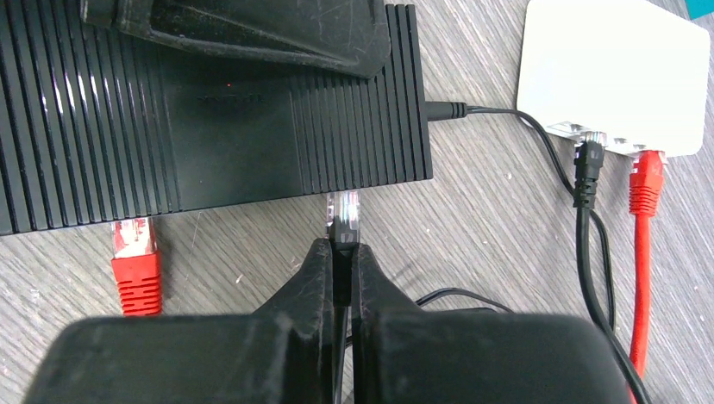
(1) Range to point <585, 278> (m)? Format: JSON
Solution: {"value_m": 0.189}
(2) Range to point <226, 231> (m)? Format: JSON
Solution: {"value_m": 0.143}
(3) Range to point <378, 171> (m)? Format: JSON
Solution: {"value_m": 0.133}
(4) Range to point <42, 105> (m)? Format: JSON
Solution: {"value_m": 0.103}
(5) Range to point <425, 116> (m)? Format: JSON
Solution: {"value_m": 0.138}
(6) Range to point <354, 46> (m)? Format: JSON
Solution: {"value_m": 0.116}
